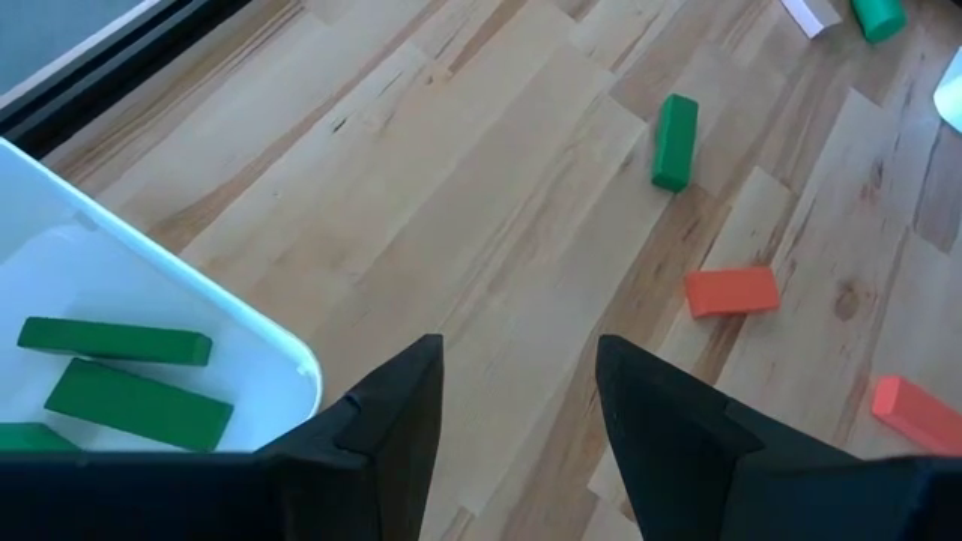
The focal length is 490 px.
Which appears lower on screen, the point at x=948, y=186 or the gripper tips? the gripper tips
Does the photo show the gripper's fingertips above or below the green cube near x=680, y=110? below
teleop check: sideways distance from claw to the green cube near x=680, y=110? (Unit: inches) 5.4 right
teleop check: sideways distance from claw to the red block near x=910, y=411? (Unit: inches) 10.9 right
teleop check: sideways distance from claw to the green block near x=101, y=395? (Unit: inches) 7.7 left
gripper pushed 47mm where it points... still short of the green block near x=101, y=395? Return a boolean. true
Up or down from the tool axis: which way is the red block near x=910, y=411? down
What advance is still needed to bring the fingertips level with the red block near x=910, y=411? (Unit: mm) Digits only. 179
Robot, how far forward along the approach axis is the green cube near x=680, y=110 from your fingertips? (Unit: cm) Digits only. 29.2
